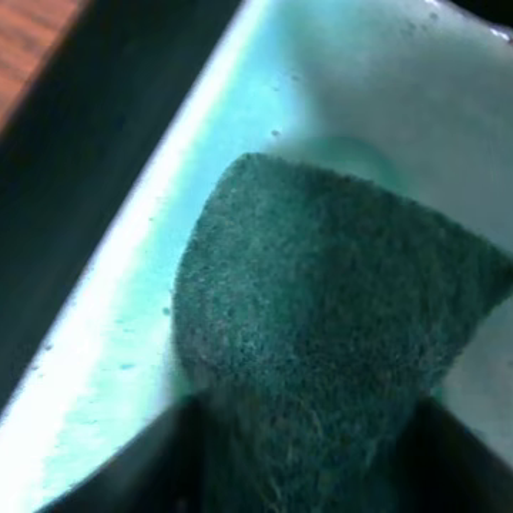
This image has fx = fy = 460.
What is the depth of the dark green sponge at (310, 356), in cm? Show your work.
Real size ≈ 5.6 cm
Edges: (176, 279), (410, 413)
Size in the image = √((410 − 176)² + (413 − 279)²) = 270 px
Depth = focal length × real size / size in the image = 460 × 5.6 / 270 = 9.5 cm
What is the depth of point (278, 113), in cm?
12.0
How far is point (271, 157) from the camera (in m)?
0.11
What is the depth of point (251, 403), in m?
0.09
